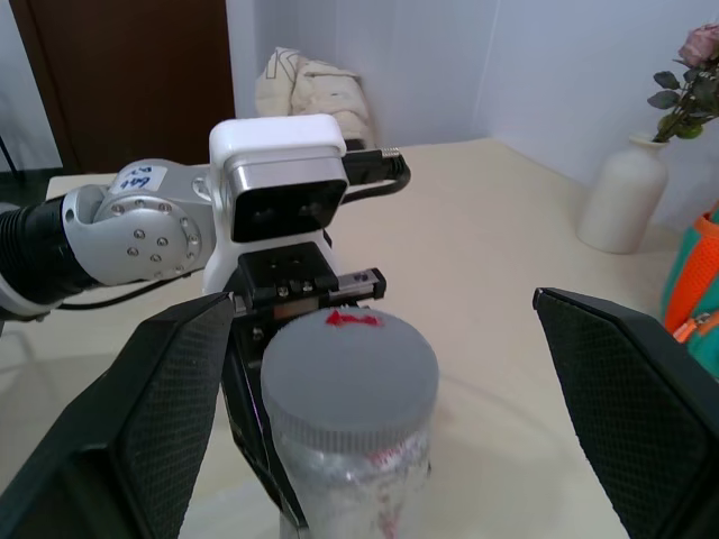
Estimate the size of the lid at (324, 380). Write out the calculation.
Real size ~ 4.6 cm
Edges: (261, 380), (437, 380)
Size in pixels = 437 - 261 = 176 px
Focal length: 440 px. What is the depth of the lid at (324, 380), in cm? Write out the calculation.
Distance from the camera = focal length * real size / size in pixels = 440 * 4.6 / 176 = 11.5 cm
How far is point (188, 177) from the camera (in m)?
0.26
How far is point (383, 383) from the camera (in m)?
0.11
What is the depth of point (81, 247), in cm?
23.8
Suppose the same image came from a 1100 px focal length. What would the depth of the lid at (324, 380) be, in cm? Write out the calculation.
Distance from the camera = focal length * real size / size in pixels = 1100 * 4.6 / 176 = 28.8 cm
